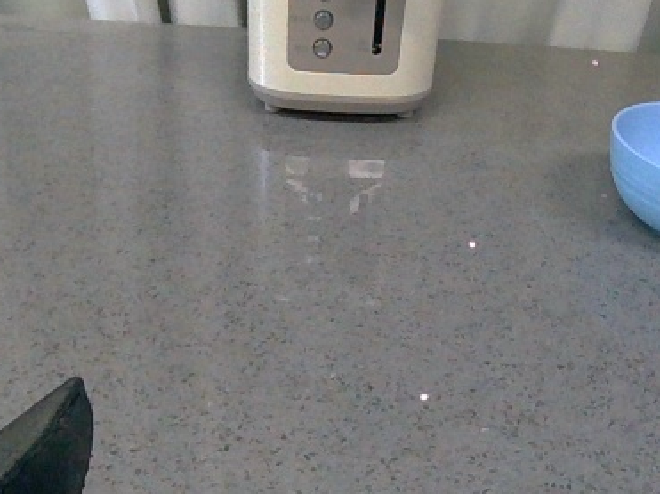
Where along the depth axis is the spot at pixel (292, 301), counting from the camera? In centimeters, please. 36.5 cm
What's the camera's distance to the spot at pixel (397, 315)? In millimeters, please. 359 mm
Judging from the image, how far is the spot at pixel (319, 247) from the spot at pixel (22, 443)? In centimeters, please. 33.2 cm
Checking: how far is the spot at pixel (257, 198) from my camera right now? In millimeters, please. 459 mm
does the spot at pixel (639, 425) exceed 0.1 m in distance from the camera yes
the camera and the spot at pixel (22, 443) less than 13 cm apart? yes
